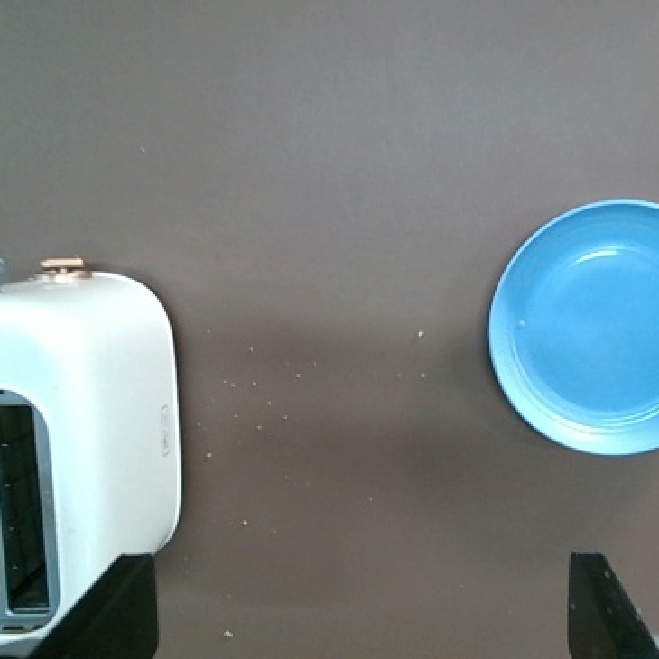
Suppose another picture is butted against this photo's left edge. Is the toaster nearer that shared border than the opposite edge?

Yes

Scanning the image from right to left, would you reach the toaster before or after the gripper?

After

